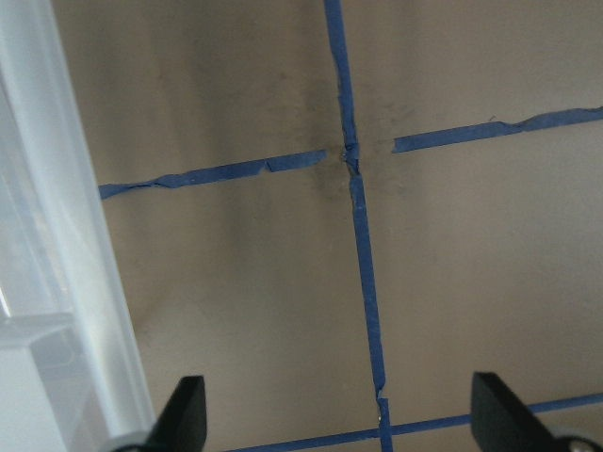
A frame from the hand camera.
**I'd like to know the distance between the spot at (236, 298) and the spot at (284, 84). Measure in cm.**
15.8 cm

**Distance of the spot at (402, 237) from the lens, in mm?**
316 mm

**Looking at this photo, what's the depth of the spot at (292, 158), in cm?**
29.5 cm

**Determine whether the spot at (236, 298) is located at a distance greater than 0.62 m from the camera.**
no

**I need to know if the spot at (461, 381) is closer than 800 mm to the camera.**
yes

